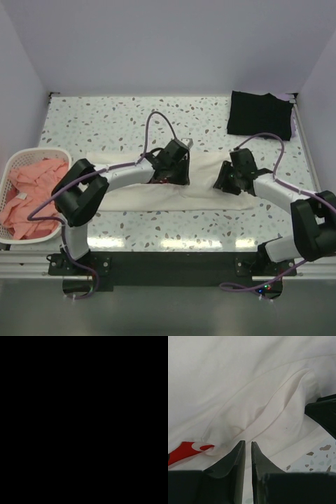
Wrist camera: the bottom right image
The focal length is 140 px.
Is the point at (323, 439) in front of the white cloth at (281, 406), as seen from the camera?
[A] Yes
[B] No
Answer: B
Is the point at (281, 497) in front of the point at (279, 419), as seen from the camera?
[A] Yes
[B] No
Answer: A
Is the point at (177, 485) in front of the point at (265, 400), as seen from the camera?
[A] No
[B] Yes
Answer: B
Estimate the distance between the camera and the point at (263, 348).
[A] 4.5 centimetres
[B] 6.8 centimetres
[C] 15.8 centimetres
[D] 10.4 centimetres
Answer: C
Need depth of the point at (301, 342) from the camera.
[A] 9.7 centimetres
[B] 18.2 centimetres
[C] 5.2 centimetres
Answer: B
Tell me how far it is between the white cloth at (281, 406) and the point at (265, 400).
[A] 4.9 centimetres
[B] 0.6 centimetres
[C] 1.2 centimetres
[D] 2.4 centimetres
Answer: D
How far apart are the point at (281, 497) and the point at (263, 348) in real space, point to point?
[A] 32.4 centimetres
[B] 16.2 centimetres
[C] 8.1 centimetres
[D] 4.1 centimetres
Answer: B
